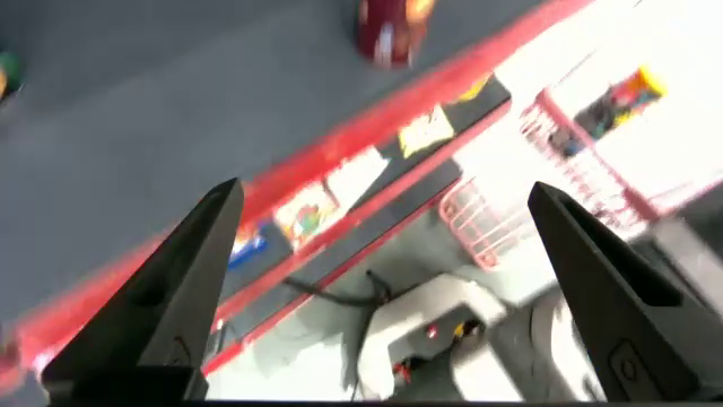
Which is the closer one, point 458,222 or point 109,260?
point 109,260

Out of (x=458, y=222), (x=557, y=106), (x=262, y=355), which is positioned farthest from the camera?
(x=458, y=222)

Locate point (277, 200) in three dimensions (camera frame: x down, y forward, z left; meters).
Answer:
(-0.011, 0.326, 0.076)

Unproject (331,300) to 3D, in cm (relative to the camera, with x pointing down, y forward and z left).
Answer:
(25.5, 107.8, 9.1)

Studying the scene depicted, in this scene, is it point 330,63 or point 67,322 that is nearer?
point 67,322

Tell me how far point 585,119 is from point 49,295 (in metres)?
0.763

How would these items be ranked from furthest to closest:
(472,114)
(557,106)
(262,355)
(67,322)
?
(262,355) > (472,114) > (557,106) > (67,322)

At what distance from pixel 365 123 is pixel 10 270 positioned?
0.964 feet

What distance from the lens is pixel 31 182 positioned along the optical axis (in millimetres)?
284

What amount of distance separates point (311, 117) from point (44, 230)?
0.224 meters

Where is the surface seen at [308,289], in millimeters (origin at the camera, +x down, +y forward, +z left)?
(217, 1037, 152)

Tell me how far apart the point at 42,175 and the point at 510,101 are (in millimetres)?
855

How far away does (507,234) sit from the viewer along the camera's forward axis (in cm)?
124.3

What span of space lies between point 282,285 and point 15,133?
788mm

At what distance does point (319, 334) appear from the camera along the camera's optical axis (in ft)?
3.588

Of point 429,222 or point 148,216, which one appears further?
point 429,222

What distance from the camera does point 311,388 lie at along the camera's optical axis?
107.1 cm

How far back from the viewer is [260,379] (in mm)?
1041

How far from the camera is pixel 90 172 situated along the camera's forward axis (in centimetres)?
29.1

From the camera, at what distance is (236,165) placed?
12.04 inches

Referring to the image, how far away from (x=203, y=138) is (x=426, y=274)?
0.992 m

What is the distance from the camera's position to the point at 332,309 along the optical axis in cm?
111.2

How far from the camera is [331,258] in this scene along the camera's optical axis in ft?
3.497
